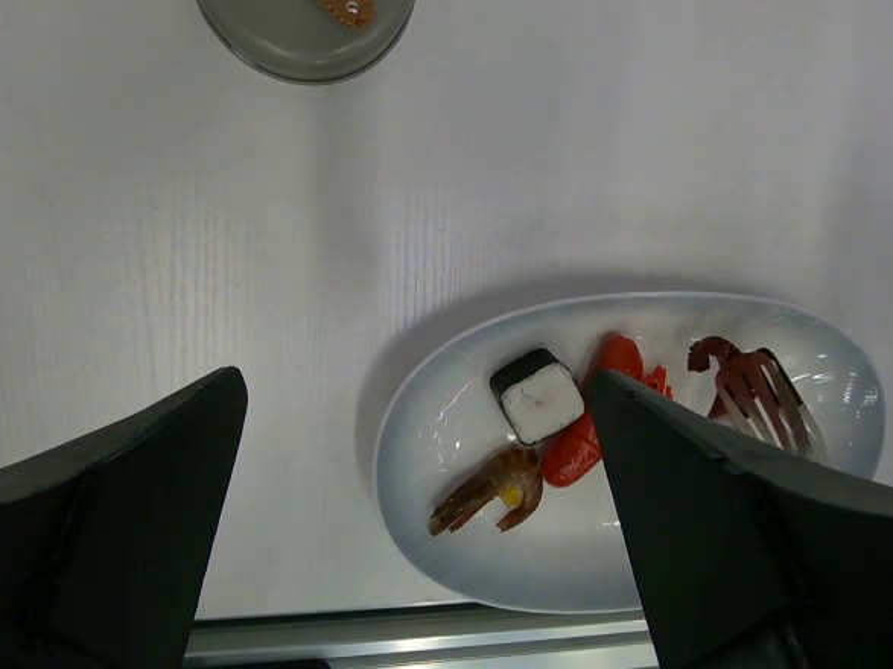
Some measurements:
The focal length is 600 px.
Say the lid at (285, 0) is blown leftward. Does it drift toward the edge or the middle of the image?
The edge.

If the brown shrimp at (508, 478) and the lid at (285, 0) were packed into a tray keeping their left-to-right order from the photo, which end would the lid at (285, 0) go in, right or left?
Left.

